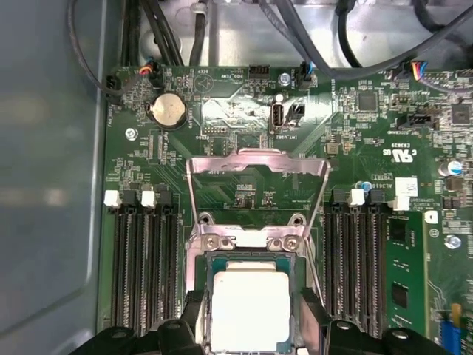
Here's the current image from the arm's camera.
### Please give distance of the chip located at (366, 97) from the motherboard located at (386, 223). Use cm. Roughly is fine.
~8 centimeters

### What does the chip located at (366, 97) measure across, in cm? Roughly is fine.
~1 centimeter

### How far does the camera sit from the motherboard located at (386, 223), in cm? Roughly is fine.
~17 centimeters

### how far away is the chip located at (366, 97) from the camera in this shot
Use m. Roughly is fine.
~0.18 meters

